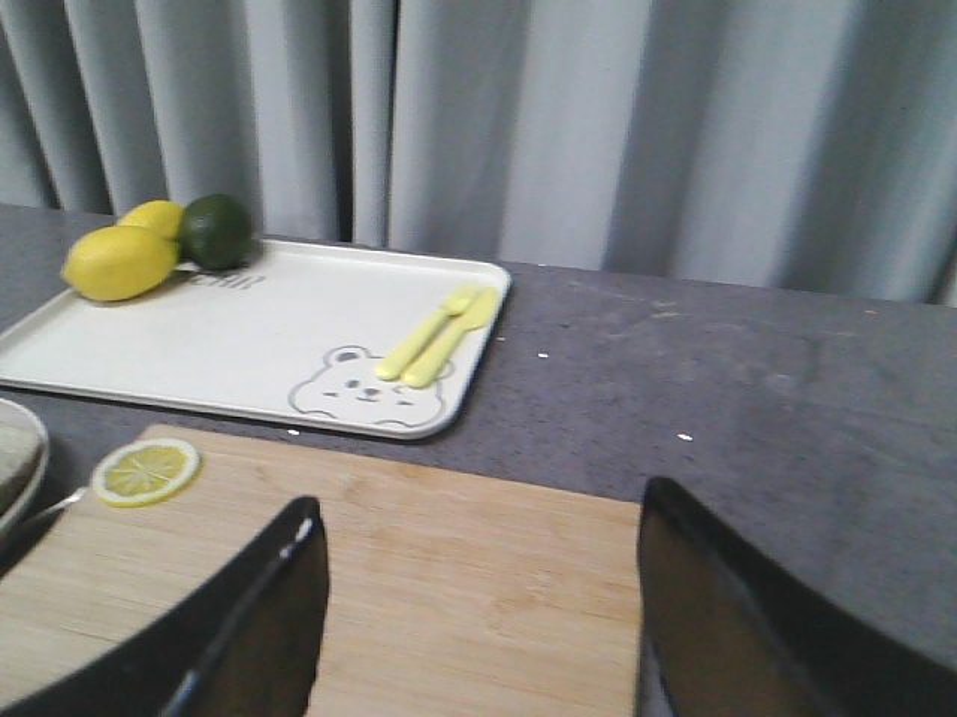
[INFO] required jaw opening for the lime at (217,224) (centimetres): 6.4
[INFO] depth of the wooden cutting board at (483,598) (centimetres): 37.3
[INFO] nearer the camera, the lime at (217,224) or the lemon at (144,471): lemon
